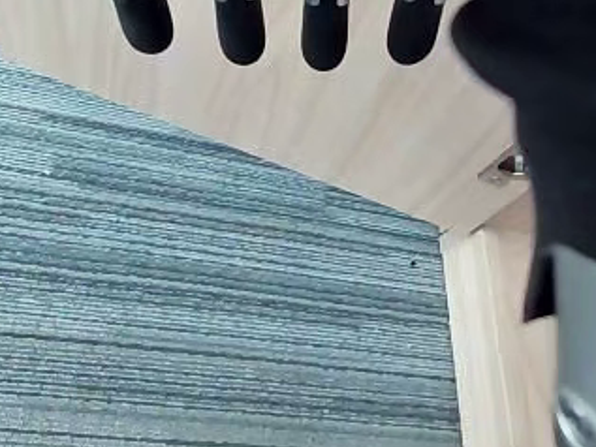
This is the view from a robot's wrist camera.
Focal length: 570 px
Query: Find the depth of pixel x=316, y=27. [cm] Return JSON.
Result: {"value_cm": 15.9}
Query: Length of the straight line joining pixel x=446, y=252 and pixel x=401, y=139? [cm] Return JSON.
Result: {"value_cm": 17.1}
Query: What is the distance between the camera and pixel x=401, y=139? [cm] Return JSON.
Result: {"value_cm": 41.5}
